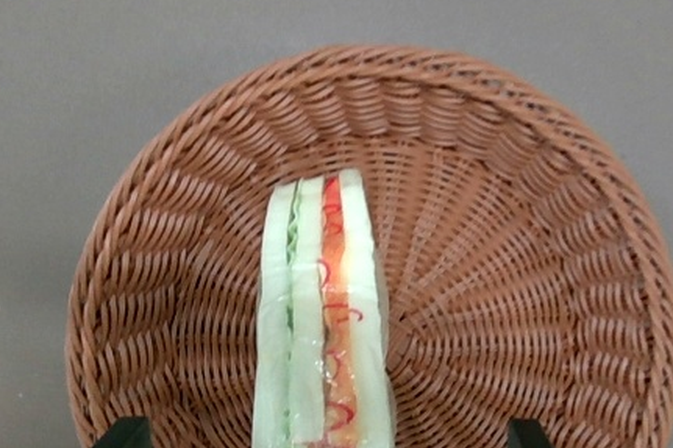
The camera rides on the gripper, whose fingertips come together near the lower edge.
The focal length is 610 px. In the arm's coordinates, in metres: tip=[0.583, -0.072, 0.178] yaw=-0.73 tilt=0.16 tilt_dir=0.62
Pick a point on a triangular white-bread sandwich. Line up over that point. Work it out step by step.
Triangular white-bread sandwich: pixel (319, 337)
Spot straight below the gripper: (339, 370)
Error right in the picture ≈ -0.009 m
Error up in the picture ≈ 0.011 m
Picture right, in the arm's axes = (cos(yaw), sin(yaw)) = (cos(-0.73), sin(-0.73)) = (0.745, -0.667)
Picture up, in the arm's axes = (-sin(yaw), cos(yaw)) = (0.667, 0.745)
Move = error right · picture right + error up · picture up = -0.009 · (0.745, -0.667) + 0.011 · (0.667, 0.745) = (0.001, 0.014) m
Goal = tip + move = (0.583, -0.072) + (0.001, 0.014) = (0.584, -0.058) m
Length of the move = √(0.001² + 0.014²) = 0.014 m
Lined up before moving (within 0.02 m)? 0.014 < 0.02, so yes
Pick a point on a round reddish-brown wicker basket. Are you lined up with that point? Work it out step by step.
Round reddish-brown wicker basket: pixel (533, 258)
Spot straight below the gripper: (339, 370)
Error right in the picture ≈ 0.103 m
Error up in the picture ≈ 0.037 m
Picture right, in the arm's axes = (cos(yaw), sin(yaw)) = (cos(-0.73), sin(-0.73)) = (0.745, -0.667)
Picture up, in the arm's axes = (-sin(yaw), cos(yaw)) = (0.667, 0.745)
Move = error right · picture right + error up · picture up = 0.103 · (0.745, -0.667) + 0.037 · (0.667, 0.745) = (0.101, -0.041) m
Goal = tip + move = (0.583, -0.072) + (0.101, -0.041) = (0.684, -0.113) m
Length of the move = √(0.101² + (-0.041)²) = 0.109 m
Lined up (within 0.02 m)? 0.109 ≥ 0.02, so no
